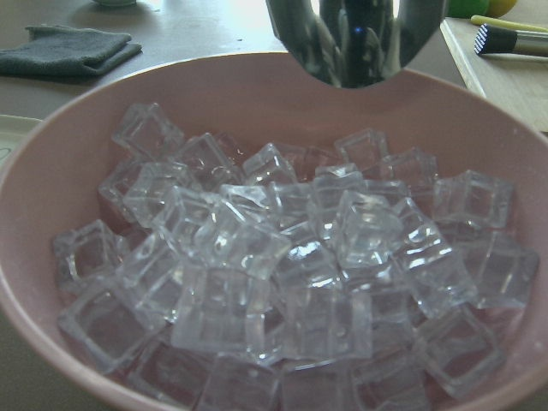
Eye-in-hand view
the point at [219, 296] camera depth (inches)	5
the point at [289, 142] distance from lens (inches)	9
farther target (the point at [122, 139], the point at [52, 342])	point at [122, 139]
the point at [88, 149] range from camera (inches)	7
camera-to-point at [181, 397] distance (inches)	4
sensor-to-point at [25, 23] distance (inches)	22
